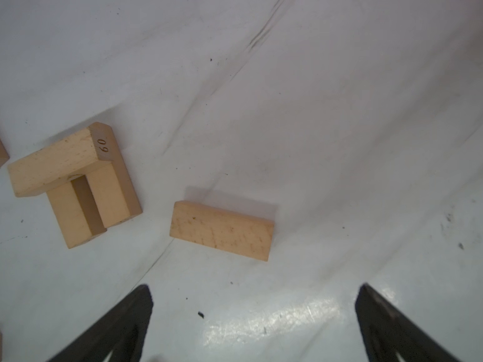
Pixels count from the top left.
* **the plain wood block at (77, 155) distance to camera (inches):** 5.9
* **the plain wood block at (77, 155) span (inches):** 3.1
